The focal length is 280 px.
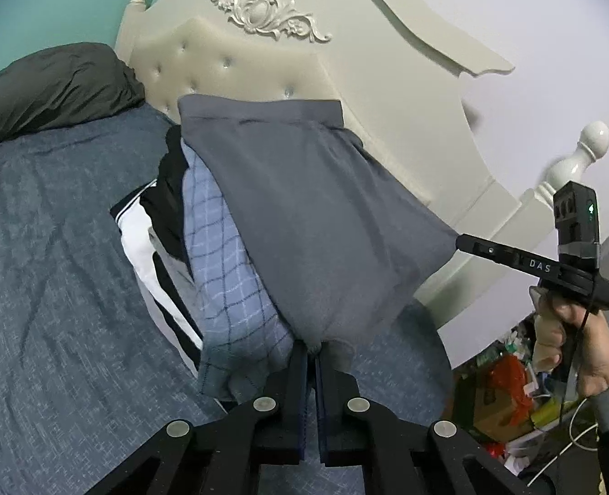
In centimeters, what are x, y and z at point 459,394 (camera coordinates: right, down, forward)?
(76.8, 71.0, 110.0)

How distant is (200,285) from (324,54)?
20.43 inches

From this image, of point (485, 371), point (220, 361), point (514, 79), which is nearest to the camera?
point (220, 361)

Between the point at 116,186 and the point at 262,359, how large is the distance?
0.566 m

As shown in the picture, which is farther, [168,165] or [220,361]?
[168,165]

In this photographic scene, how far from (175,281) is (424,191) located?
17.22 inches

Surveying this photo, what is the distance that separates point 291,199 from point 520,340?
5.665 feet

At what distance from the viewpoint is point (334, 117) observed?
0.298 metres

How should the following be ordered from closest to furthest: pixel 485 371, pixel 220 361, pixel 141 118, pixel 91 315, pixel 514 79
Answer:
1. pixel 220 361
2. pixel 91 315
3. pixel 514 79
4. pixel 141 118
5. pixel 485 371

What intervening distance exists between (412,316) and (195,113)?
0.505m

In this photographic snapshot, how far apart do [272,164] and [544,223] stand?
18.14 inches

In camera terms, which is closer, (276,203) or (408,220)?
(276,203)

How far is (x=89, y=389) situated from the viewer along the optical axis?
245mm

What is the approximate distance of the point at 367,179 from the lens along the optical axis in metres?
0.251

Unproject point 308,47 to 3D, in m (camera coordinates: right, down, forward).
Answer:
(0.006, -0.404, 0.462)

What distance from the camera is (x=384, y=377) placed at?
418mm

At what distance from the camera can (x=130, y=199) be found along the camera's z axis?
35.4 centimetres

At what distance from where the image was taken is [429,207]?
1.597 feet

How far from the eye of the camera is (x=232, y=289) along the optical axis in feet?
0.423

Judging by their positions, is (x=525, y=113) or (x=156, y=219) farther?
(x=525, y=113)

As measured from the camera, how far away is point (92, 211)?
0.426 meters

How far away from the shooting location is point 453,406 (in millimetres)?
1073

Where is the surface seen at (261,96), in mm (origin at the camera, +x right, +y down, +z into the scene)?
(-92, -328, 543)
